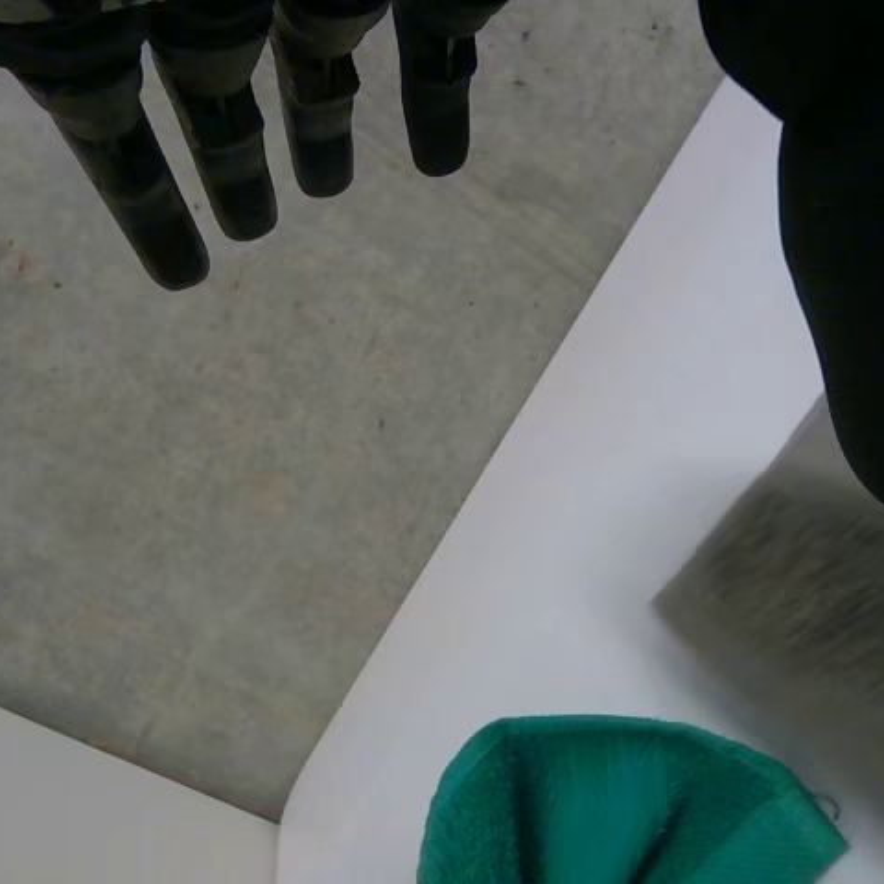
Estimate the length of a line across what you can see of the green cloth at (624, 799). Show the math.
Real size ≈ 11.0 cm
Edge pixels: (431, 799), (818, 799)
Size in pixels = 818 − 431 = 387 px
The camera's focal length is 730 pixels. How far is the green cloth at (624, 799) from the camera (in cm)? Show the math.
Distance = focal length × real size ÷ size in pixels = 730 × 11.0 ÷ 387 = 20.7 cm
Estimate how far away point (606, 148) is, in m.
0.64
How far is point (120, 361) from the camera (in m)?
0.58
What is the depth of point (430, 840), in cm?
21.9
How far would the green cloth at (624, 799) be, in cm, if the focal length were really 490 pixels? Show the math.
Distance = focal length × real size ÷ size in pixels = 490 × 11.0 ÷ 387 = 13.9 cm
